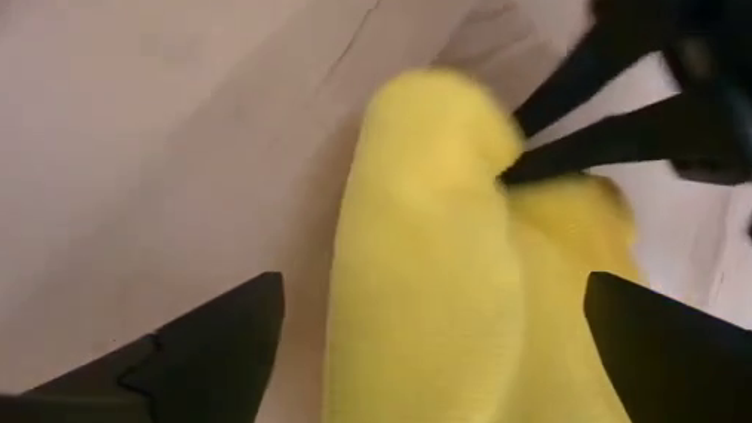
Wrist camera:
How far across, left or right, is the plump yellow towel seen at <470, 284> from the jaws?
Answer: Right 0.9 centimeters
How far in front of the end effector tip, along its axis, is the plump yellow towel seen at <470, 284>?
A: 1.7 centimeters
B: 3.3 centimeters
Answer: A: 1.7 centimeters
